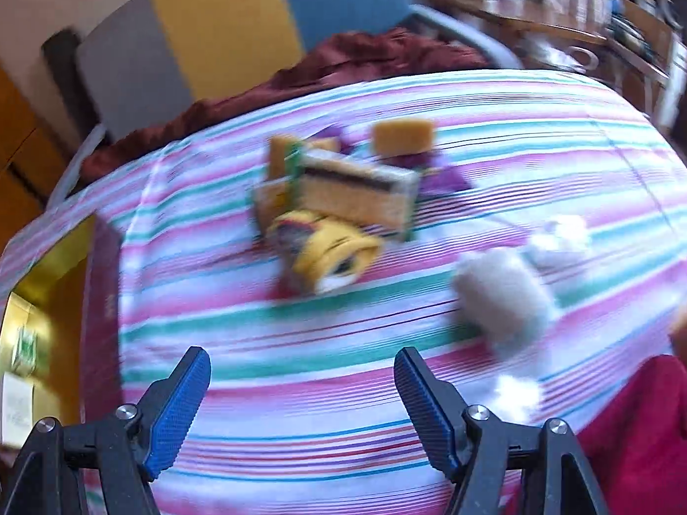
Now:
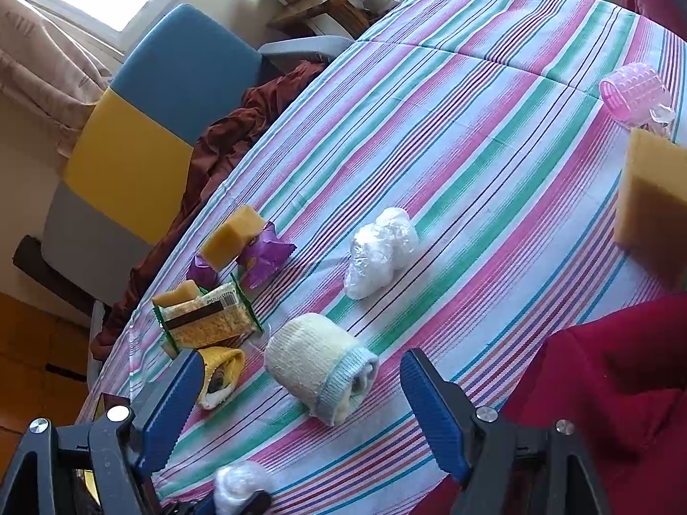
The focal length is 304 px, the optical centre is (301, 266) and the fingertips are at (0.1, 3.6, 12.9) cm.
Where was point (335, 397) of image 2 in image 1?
[539, 334]
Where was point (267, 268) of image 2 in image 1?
[440, 185]
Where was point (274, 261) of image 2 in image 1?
[448, 185]
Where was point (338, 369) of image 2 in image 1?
[548, 310]
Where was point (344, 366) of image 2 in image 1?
[551, 310]
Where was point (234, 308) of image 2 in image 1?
[402, 200]
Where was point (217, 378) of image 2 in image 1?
[346, 261]
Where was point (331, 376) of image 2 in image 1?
[542, 314]
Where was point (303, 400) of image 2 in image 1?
[491, 325]
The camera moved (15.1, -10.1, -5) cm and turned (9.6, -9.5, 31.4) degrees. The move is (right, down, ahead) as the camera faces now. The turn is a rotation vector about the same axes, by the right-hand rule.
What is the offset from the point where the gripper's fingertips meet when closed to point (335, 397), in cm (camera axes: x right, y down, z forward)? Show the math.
In image 1: (539, 334)
Lens distortion: too large to triangulate
Depth ≈ 16.2 cm
Right of the camera ≈ 2.0 cm
Down from the camera ≈ 7.5 cm
From the fingertips = (right, down, depth) - fingertips = (2.0, 7.5, 16.2) - (0.1, 3.6, 12.9) = (1.9, 3.9, 3.3) cm
Between the fingers? no
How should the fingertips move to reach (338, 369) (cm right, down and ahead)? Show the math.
In image 1: (548, 310)
Lens distortion: too large to triangulate
Depth ≈ 16.5 cm
Right of the camera ≈ 2.1 cm
Down from the camera ≈ 5.8 cm
From the fingertips = (right, down, depth) - fingertips = (2.1, 5.8, 16.5) - (0.1, 3.6, 12.9) = (2.0, 2.2, 3.6) cm
Between the fingers? no
